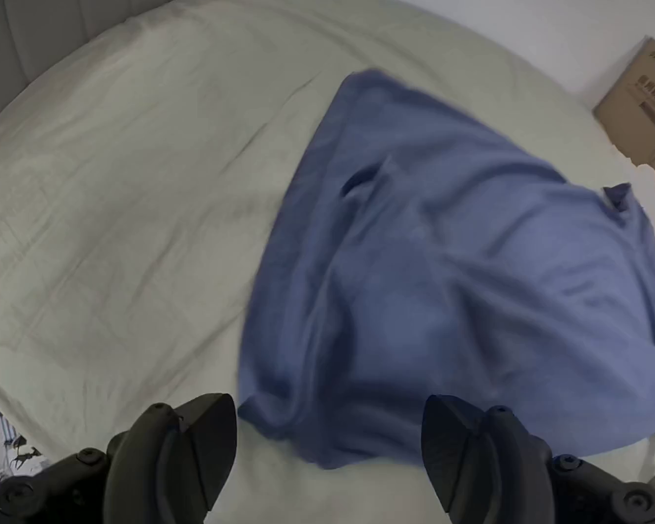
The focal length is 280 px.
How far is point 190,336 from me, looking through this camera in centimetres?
13.1 centimeters.
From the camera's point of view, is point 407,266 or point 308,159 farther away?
Point 308,159.
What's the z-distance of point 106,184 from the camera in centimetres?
16.1 centimeters.
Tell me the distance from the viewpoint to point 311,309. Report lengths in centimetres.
14.6 centimeters.
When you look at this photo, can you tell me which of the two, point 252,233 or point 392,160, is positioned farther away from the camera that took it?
Point 392,160.
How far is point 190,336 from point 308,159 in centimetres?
14.3 centimeters.
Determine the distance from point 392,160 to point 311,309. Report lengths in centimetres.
13.5 centimeters.
